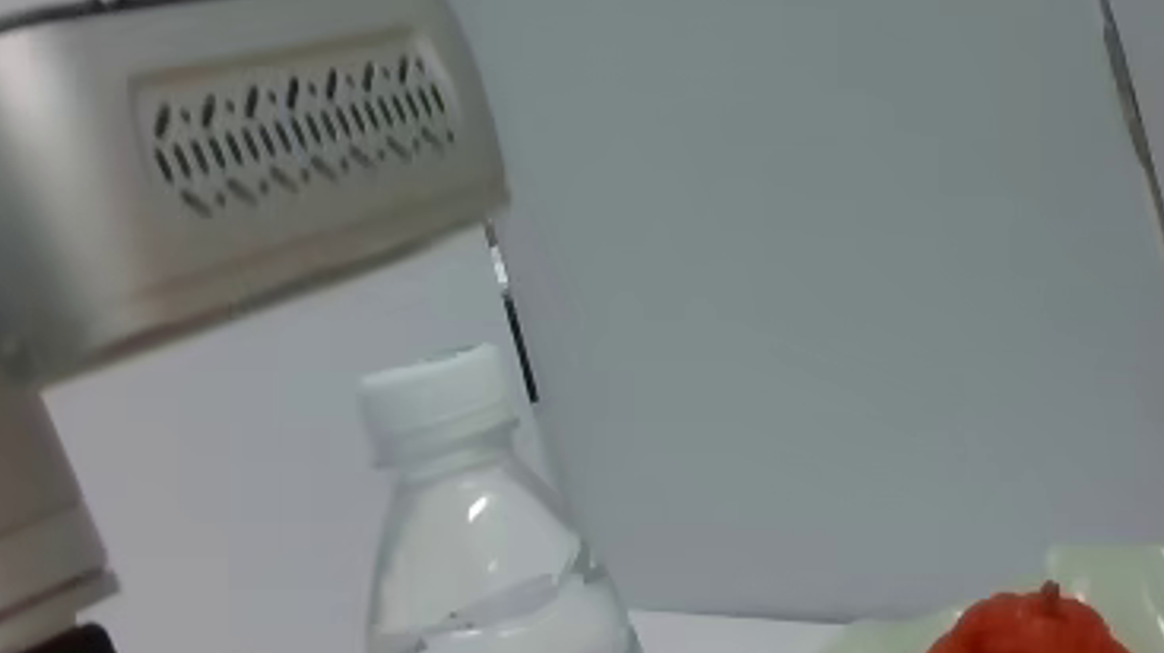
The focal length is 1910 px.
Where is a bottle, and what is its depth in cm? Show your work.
Location: (499, 635)
Opposite edges: (369, 630), (611, 580)
Span in pixels = √((611 - 369)² + (630 - 580)²) = 247 px
True span ≈ 5.4 cm
Depth = focal length × true span / span in pixels = 1910 × 5.4 / 247 = 41.8 cm
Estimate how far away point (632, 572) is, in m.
0.920
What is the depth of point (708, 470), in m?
0.861
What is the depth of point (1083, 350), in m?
0.682
